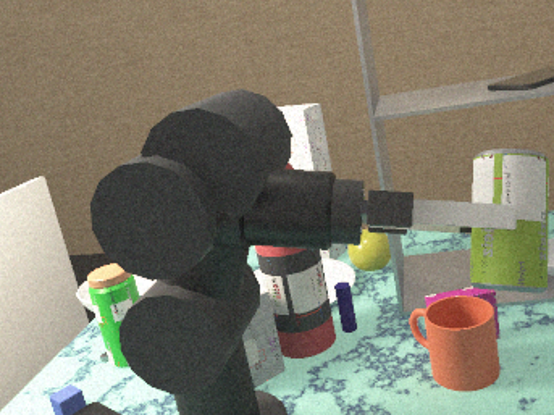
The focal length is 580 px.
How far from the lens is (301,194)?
0.510 m

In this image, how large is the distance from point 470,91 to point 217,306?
52.2cm

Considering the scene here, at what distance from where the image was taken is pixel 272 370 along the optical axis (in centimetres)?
79.6

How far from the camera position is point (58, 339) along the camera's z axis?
53.53 inches

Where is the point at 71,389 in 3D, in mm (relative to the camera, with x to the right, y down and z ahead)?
(-271, 242, 822)

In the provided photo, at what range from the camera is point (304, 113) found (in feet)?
3.419

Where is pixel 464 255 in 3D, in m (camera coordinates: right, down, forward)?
(0.333, 0.086, 1.016)

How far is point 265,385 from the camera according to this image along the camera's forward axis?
0.786m

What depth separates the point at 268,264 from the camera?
79.7cm

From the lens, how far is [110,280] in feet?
2.854

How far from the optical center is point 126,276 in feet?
2.908

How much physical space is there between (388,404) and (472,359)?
0.369 feet

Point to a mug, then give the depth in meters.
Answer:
(461, 347), 0.664 meters

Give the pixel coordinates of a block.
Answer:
[67, 401]
